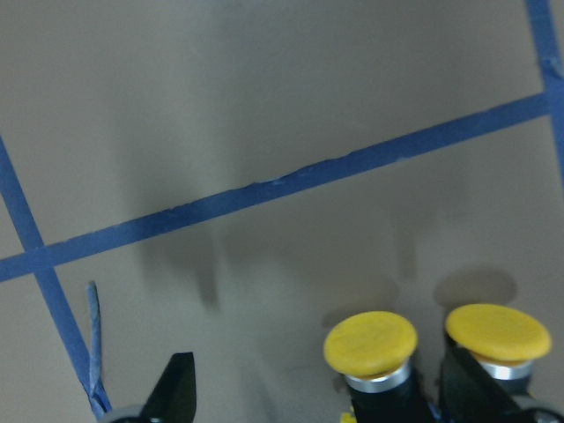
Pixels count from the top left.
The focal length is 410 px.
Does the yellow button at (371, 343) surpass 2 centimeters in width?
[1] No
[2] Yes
[2] Yes
